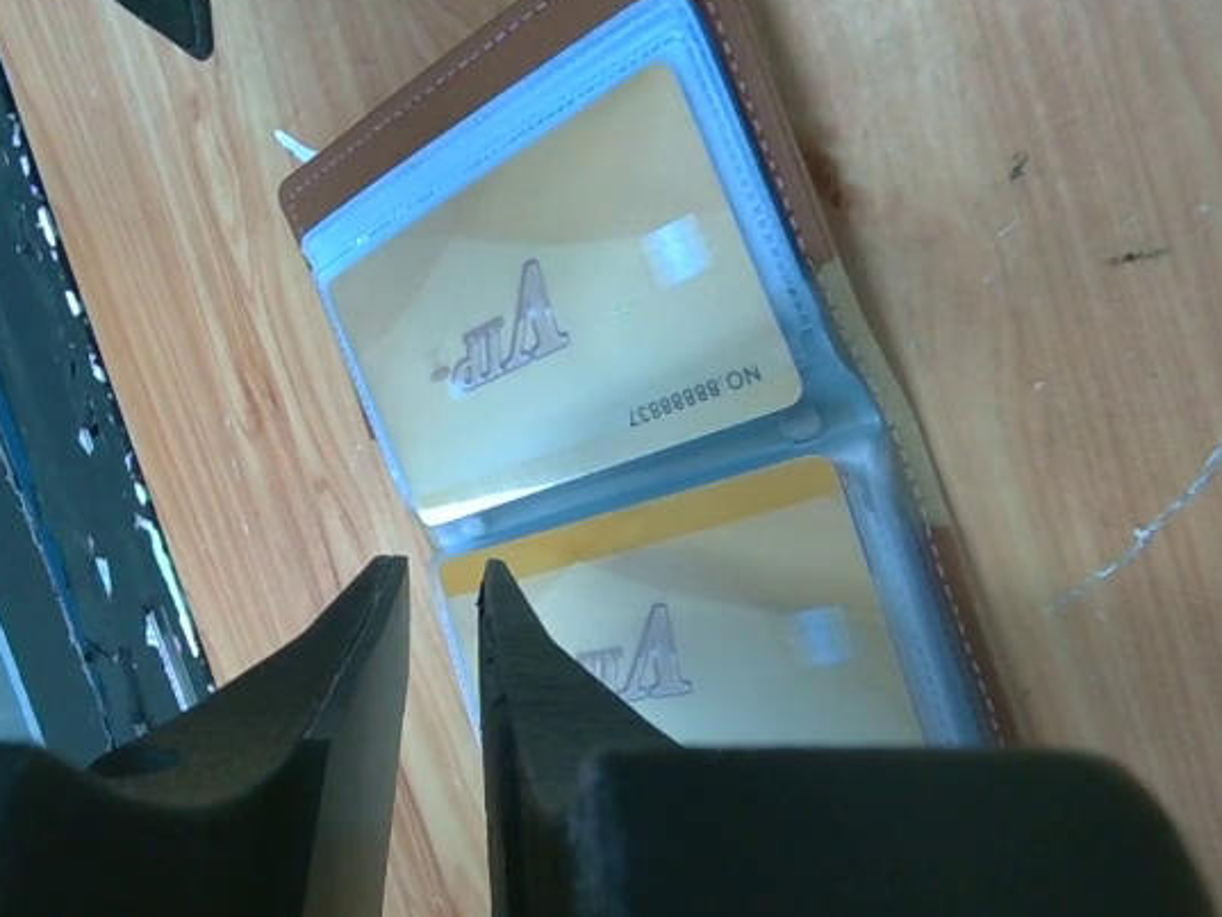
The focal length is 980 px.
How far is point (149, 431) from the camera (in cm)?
27.3
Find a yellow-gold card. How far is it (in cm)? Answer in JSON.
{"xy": [554, 319], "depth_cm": 16.5}
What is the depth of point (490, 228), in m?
0.168
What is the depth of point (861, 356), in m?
0.143
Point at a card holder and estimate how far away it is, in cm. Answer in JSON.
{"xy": [615, 360], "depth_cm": 15.9}
